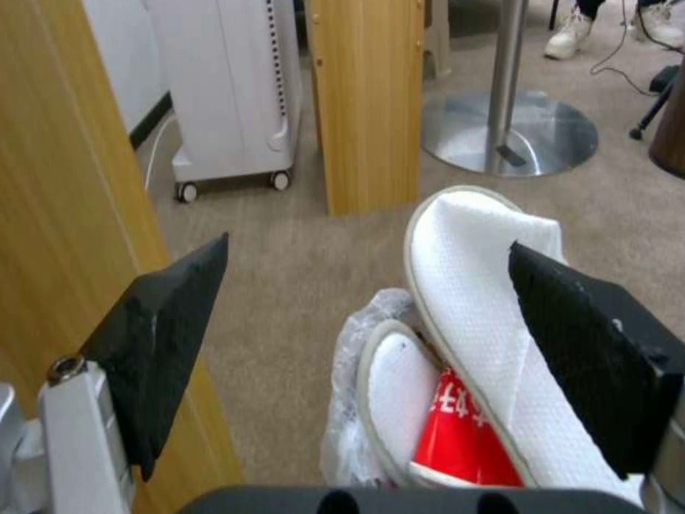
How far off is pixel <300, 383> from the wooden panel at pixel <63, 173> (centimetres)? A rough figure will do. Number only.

51

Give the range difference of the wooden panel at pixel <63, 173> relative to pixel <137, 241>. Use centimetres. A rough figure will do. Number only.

-3

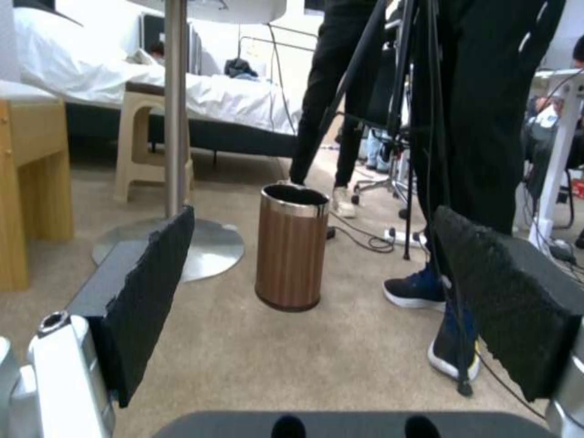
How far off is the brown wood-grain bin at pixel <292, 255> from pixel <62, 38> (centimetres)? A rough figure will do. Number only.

214

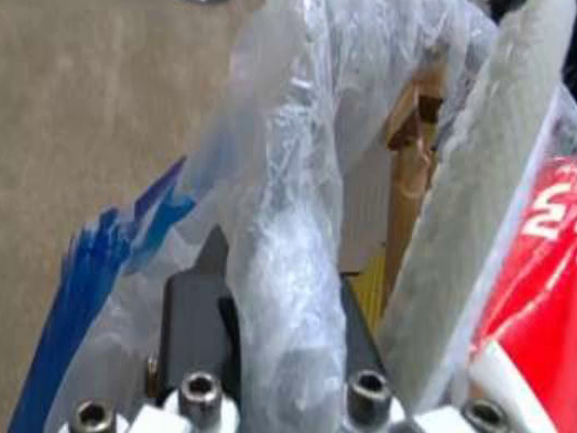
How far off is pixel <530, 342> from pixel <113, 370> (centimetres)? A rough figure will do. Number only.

10

